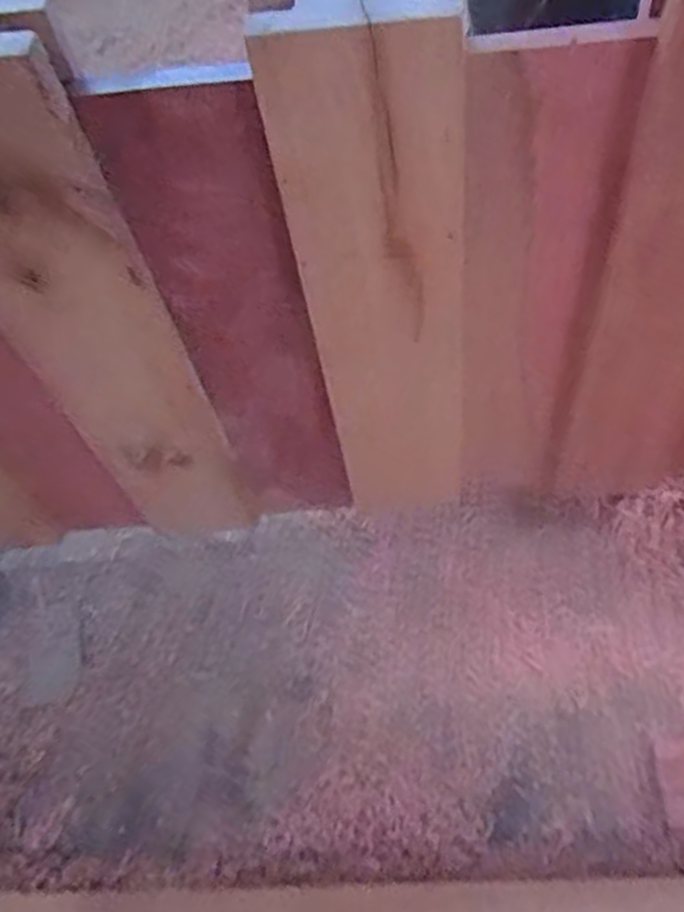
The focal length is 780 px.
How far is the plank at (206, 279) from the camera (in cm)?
43.3
